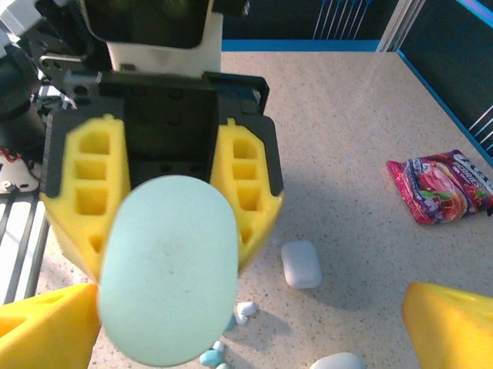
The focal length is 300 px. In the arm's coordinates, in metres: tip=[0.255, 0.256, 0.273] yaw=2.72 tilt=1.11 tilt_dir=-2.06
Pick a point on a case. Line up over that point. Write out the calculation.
Case: at (167, 280)
Going straight down, the gripper lands: below the picture
Gap right in the picture ~ -0.025 m
Gap up in the picture ~ 0.002 m
Picture right, in the arm's axes = (cos(yaw), sin(yaw)) = (cos(2.72), sin(2.72)) = (-0.912, 0.409)
Picture up, in the arm's axes = (-sin(yaw), cos(yaw)) = (-0.409, -0.912)
Move = gap right * picture right + gap up * picture up = -0.025 * (-0.912, 0.409) + 0.002 * (-0.409, -0.912) = (0.022, -0.012) m
Target = tip + move = (0.255, 0.256) + (0.022, -0.012) = (0.277, 0.244) m
Distance to move = sqrt(0.022**2 + (-0.012)**2) = 0.025 m
Already lined up (within 0.02 m)? 0.025 >= 0.02, so no
